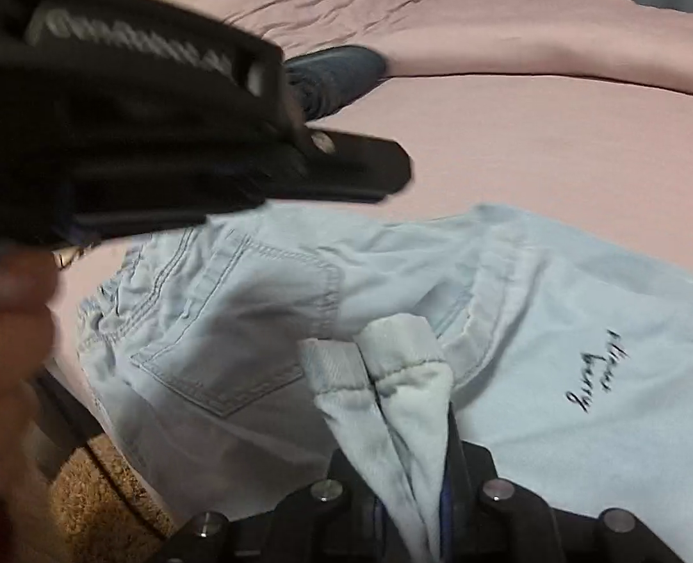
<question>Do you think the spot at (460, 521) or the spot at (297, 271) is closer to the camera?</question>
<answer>The spot at (460, 521).</answer>
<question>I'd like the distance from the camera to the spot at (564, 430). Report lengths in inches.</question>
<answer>Roughly 4.2 inches.</answer>
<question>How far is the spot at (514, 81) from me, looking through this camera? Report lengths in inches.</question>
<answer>Roughly 18.6 inches.</answer>
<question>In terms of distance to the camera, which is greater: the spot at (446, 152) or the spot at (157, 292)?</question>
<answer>The spot at (446, 152).</answer>
